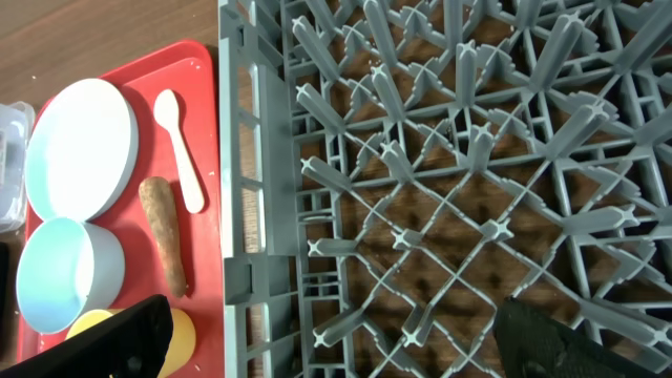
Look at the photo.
i need the depth for the point at <434, 17>
[1] 0.291m
[2] 0.487m
[3] 0.174m
[4] 0.813m
-> 1
From where this photo was taken, how far away is the point at <330, 38>?
[1] 0.231m
[2] 0.163m
[3] 0.326m
-> 3
how far away is the point at <665, 306> from the camera in this shot
[1] 0.205m
[2] 0.053m
[3] 0.104m
-> 1
